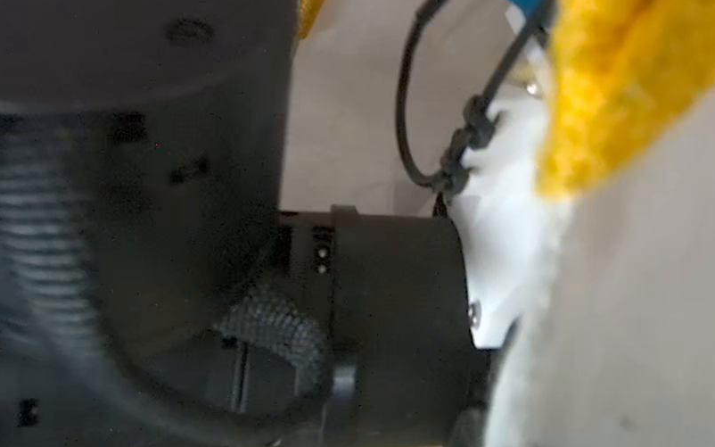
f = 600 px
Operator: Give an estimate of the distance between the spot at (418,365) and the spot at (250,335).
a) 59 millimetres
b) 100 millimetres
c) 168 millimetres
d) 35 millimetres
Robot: d) 35 millimetres
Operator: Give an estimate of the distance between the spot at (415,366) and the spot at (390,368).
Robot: 5 millimetres
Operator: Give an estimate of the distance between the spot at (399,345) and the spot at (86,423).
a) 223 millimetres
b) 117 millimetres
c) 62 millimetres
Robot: c) 62 millimetres
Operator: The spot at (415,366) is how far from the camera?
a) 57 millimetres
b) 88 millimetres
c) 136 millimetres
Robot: c) 136 millimetres
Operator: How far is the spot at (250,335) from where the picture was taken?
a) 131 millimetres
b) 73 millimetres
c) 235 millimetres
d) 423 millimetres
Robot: a) 131 millimetres
